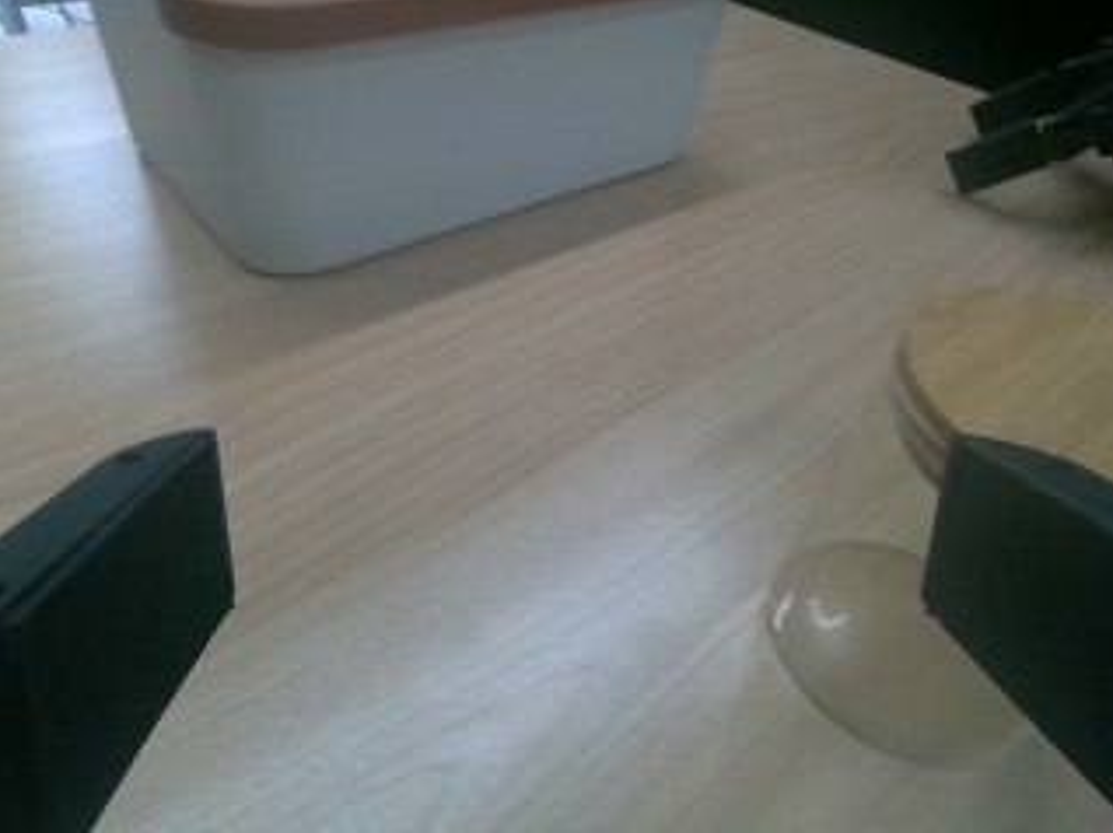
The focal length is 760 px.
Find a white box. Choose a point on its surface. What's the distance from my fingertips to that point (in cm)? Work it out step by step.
Where the fingertips would meet: pixel (575, 464), depth ≈ 11.4 cm
White box: pixel (358, 120), depth ≈ 25.4 cm
Ahead = object depth − fingertip depth = 25.4 − 11.4 = 14.0 cm
Right of the fingertips ≈ -6.1 cm
Down from the fingertips ≈ -10.6 cm
Straight-line distance = √(ahead² + right² + down²) = √(14.0² + (-6.1)² + (-10.6)²) = 18.6 cm
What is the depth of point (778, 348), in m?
0.278
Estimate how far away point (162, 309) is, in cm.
26.7
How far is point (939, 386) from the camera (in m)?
0.131
